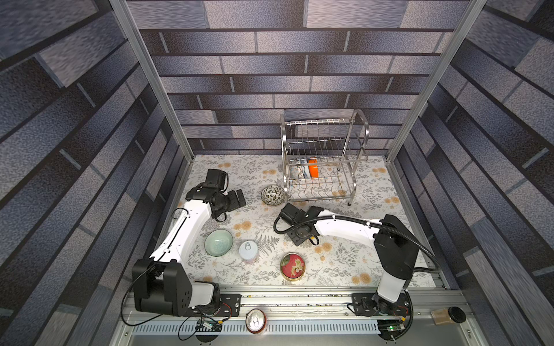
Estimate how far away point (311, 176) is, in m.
1.03
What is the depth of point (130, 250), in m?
0.78
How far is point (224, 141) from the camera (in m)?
1.20
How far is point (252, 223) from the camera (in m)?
0.97
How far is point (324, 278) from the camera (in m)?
0.82
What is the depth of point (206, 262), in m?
0.85
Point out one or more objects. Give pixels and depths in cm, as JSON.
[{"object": "dark glass patterned bowl", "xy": [294, 169], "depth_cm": 100.6}]
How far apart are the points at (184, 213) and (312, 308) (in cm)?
57.5
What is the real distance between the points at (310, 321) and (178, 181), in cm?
93.6
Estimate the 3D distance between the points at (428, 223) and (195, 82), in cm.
122.9
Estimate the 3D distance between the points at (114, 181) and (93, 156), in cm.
11.2
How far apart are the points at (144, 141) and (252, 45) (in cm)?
58.5
